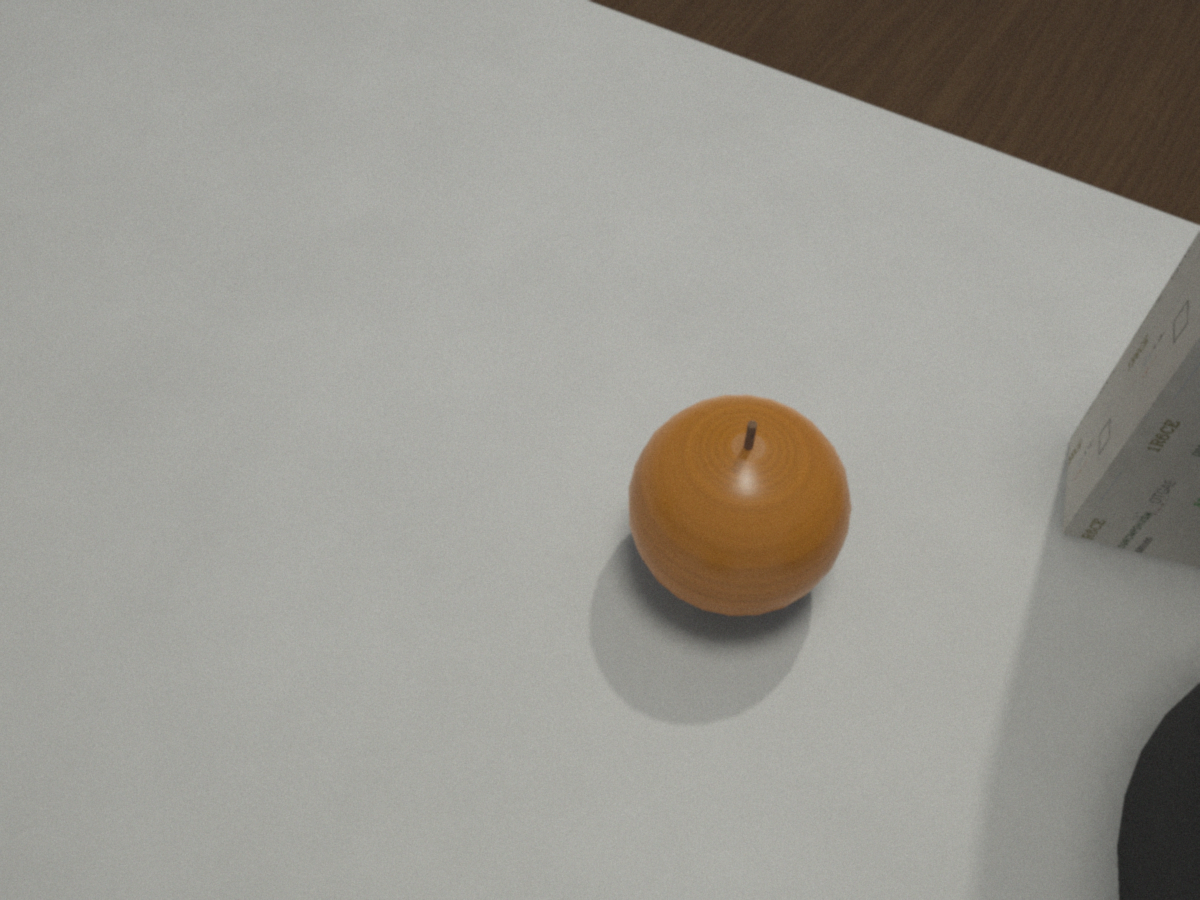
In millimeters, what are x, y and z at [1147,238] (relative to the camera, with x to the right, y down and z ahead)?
(210, -81, 400)

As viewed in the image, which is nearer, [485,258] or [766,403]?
[766,403]

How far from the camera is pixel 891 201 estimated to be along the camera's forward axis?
0.413m

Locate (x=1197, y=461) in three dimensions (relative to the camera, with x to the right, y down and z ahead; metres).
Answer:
(0.162, 0.003, 0.283)

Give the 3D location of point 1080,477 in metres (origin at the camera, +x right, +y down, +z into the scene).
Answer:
(0.148, 0.008, 0.322)

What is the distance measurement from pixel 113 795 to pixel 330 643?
0.069 metres

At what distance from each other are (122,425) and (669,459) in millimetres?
197

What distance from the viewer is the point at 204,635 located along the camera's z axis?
1.022 ft

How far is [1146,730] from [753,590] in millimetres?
119

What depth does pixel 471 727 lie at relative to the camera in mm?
294

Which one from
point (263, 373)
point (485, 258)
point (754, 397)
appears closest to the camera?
point (754, 397)

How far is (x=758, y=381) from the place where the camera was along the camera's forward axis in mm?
363

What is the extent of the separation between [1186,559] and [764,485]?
14.5 cm

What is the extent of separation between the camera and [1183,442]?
27.9 cm

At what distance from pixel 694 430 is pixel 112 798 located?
0.615ft

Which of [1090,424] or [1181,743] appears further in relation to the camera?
[1090,424]

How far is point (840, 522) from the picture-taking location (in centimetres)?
28.2

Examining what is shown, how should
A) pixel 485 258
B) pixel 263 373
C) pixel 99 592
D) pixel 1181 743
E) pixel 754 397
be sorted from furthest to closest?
pixel 485 258, pixel 263 373, pixel 99 592, pixel 754 397, pixel 1181 743

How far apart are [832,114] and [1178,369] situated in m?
0.226

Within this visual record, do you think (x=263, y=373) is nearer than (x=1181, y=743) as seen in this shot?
No

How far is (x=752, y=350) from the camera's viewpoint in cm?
37.1

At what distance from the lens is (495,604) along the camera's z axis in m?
0.316

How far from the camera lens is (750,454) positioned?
0.902 feet
